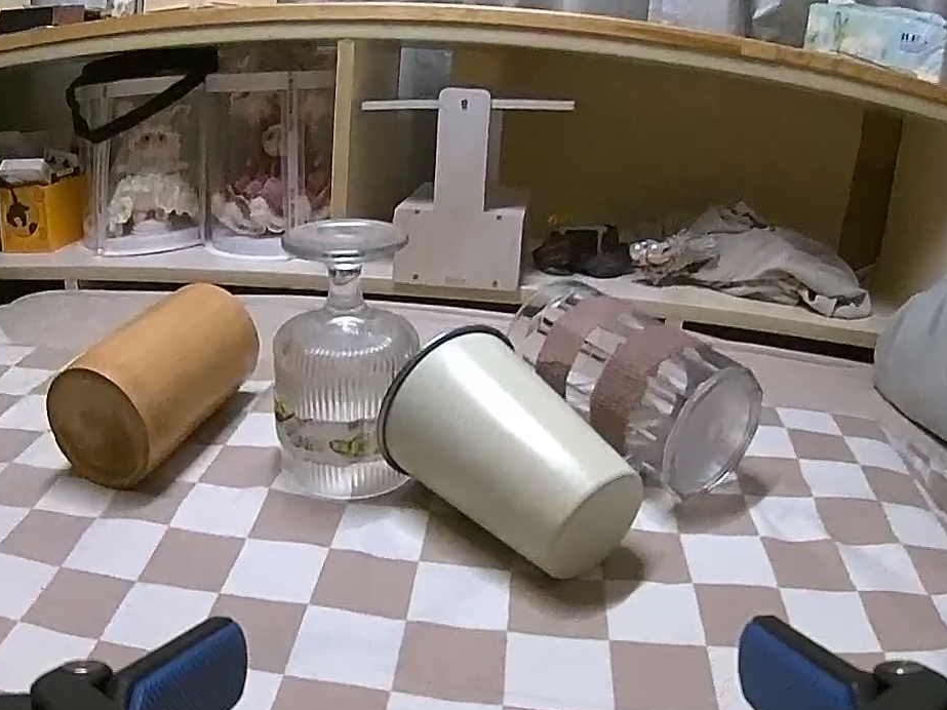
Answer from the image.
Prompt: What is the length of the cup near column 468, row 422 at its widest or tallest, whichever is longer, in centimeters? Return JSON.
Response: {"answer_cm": 12.0}

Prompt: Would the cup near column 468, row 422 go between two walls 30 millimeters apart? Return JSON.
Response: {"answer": false}

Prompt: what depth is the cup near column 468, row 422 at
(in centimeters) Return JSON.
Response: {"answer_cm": 32.1}

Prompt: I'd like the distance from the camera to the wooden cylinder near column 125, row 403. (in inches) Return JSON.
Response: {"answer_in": 12.8}

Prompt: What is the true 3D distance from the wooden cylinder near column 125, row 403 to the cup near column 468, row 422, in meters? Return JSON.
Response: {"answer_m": 0.162}

